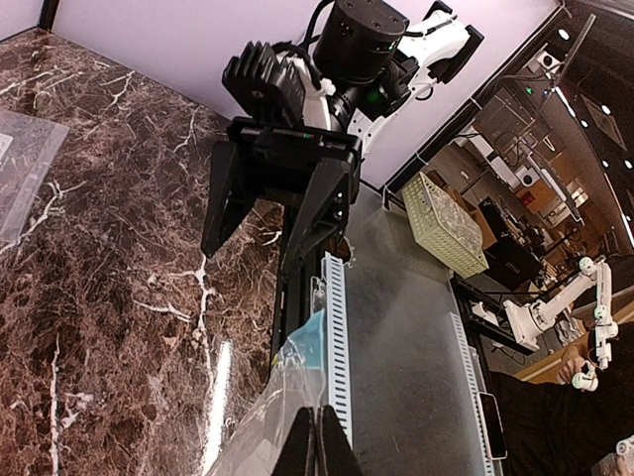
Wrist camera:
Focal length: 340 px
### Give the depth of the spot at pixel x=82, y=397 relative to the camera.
0.247 m

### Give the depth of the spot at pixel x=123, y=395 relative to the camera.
0.274 m

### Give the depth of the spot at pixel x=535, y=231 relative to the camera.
3.357 m

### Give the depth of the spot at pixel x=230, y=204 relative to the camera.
0.237 m

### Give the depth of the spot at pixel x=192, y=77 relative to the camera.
0.696 m

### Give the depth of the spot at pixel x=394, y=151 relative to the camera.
0.829 m

